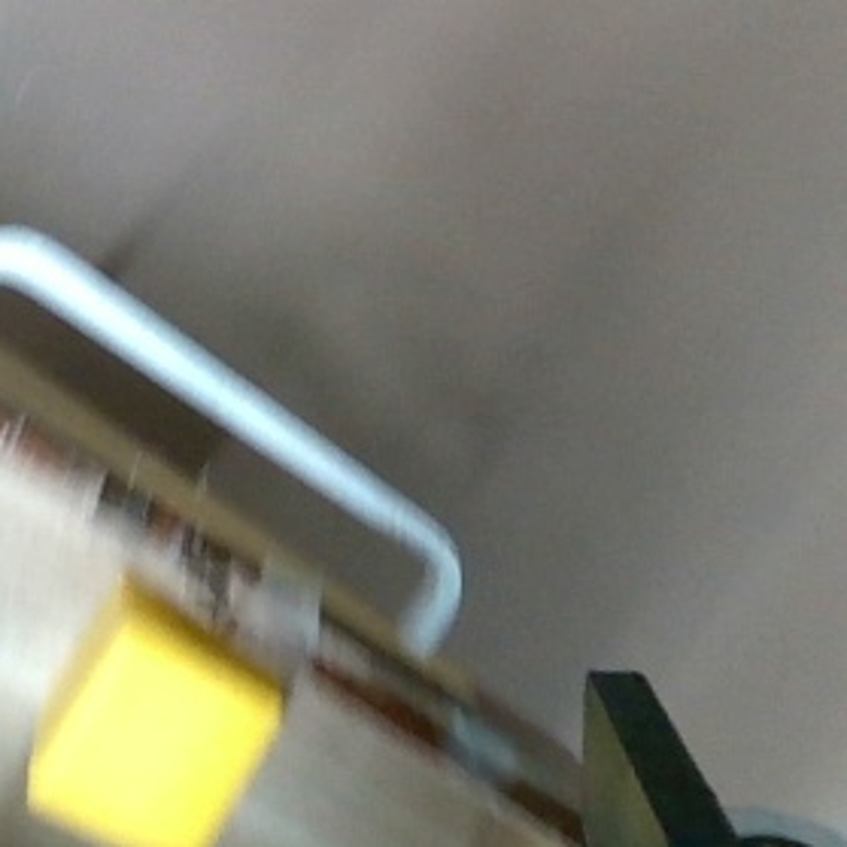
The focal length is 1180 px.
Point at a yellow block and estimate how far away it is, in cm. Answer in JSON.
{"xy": [159, 730], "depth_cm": 29.0}
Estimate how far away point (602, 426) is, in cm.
48.7
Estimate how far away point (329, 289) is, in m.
0.466
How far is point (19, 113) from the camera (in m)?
0.443
